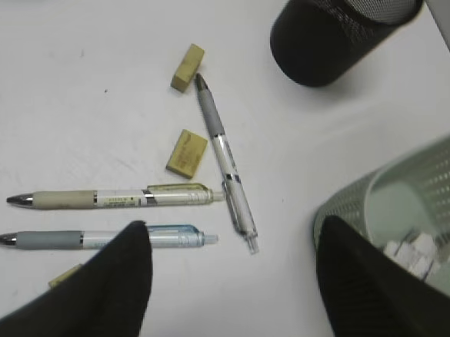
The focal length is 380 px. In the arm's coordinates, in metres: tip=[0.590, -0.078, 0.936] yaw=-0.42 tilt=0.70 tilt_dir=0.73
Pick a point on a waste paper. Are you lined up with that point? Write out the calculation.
Waste paper: pixel (412, 249)
Going straight down, the gripper lands at: (160, 248)
Gap right in the image ≈ 0.201 m
Gap up in the image ≈ -0.002 m
Image right, in the arm's axes = (cos(yaw), sin(yaw)) = (cos(-0.42), sin(-0.42)) = (0.913, -0.408)
Image up, in the arm's axes = (-sin(yaw), cos(yaw)) = (0.408, 0.913)
Move = gap right · image right + gap up · image up = 0.201 · (0.913, -0.408) + (-0.002) · (0.408, 0.913) = (0.183, -0.084) m
New position = tip + move = (0.590, -0.078) + (0.183, -0.084) = (0.773, -0.162) m
Distance to move = √(0.183² + (-0.084)²) = 0.201 m
Lined up (within 0.02 m)? 0.201 ≥ 0.02, so no
